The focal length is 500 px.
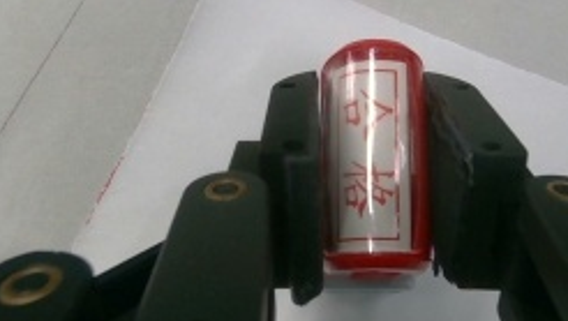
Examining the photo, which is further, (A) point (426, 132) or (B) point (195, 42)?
(B) point (195, 42)

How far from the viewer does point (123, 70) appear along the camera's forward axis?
0.15 meters

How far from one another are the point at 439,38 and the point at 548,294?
0.09 m

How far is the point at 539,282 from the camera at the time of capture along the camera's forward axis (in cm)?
7.2

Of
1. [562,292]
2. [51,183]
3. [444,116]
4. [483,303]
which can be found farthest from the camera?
[51,183]

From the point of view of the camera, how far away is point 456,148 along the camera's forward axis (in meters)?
0.09

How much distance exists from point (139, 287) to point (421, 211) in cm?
5.4

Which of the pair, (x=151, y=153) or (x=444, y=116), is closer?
(x=444, y=116)

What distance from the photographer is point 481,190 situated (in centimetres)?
8.0

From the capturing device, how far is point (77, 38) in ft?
0.52

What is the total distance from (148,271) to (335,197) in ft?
0.13

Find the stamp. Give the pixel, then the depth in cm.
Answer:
[372, 165], 9.9 cm

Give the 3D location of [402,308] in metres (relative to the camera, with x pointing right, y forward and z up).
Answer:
(0.031, 0.126, -0.038)

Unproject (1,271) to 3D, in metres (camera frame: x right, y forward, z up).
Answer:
(-0.036, 0.067, -0.014)

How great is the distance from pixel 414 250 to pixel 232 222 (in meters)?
0.04

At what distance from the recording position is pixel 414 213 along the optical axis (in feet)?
0.32

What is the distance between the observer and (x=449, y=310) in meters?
0.12

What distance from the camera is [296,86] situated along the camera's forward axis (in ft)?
0.35
